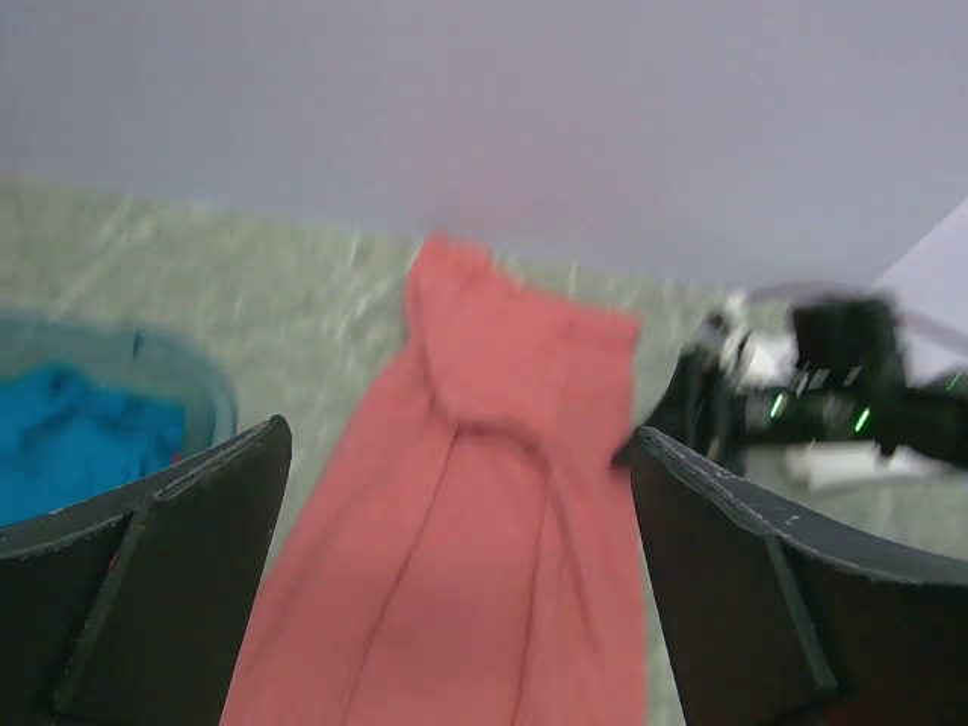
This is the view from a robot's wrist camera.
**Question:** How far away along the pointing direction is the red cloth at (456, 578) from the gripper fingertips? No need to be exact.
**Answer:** About 9 cm.

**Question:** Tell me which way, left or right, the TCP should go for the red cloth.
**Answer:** Left.

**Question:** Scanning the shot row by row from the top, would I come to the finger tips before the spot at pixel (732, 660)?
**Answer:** Yes.

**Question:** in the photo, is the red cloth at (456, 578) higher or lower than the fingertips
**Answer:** Lower.

